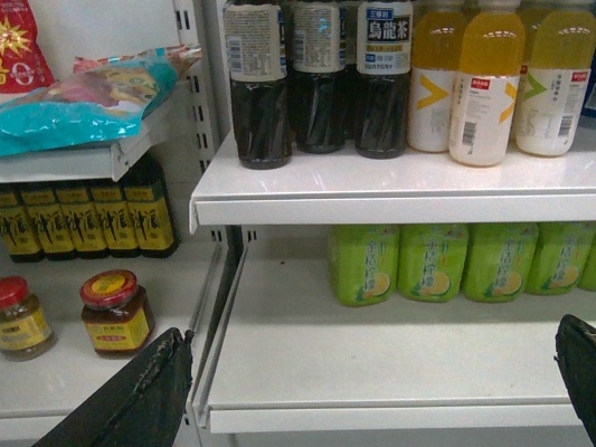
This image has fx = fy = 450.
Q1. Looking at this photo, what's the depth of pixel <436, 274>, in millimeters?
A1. roughly 674 mm

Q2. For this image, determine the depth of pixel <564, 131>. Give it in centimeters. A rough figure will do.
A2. roughly 51 cm

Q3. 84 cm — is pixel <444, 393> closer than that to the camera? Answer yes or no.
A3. yes

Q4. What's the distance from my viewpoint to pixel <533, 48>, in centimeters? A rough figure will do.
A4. roughly 50 cm

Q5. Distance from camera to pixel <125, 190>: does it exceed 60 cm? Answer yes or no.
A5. yes

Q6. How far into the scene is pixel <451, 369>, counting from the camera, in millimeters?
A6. roughly 590 mm

